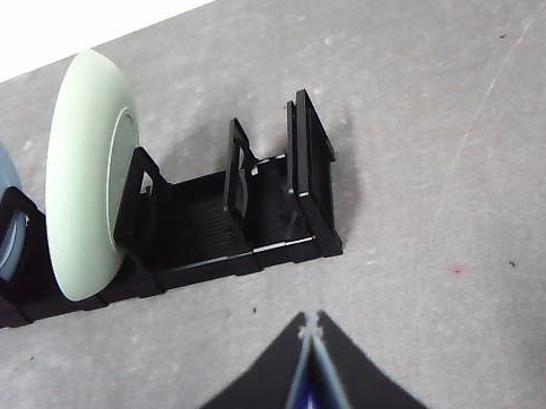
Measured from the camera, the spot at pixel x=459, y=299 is 34 centimetres away.
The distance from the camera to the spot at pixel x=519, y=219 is 36 centimetres.
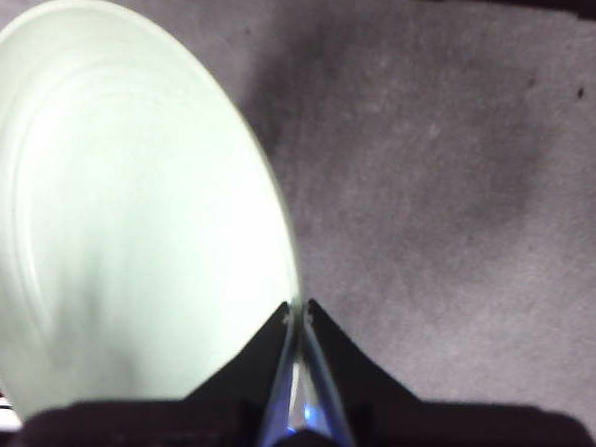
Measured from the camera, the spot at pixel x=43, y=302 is 23 centimetres away.
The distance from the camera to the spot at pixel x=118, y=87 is 18 centimetres.
